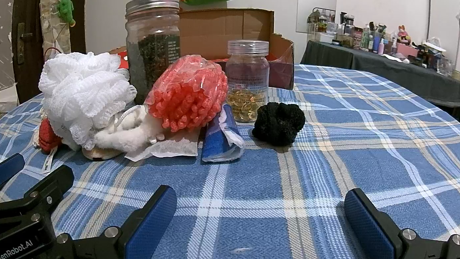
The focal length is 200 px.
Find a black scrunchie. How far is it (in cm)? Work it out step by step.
Pixel: (278, 125)
Opposite edges: (257, 117), (301, 129)
Size in the image = √((301 − 257)² + (129 − 117)²) = 46 px
Physical size ≈ 3.6 cm
Depth = focal length × physical size / size in the image = 200 × 3.6 / 46 = 15.7 cm
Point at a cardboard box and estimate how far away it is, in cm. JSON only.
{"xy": [207, 31], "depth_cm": 47.8}
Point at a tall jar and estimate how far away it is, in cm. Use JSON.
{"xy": [153, 34], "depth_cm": 15.2}
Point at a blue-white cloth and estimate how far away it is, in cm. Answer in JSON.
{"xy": [258, 258], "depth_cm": 7.8}
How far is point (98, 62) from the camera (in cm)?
12.5
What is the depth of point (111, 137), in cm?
12.6
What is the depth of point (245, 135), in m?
0.177
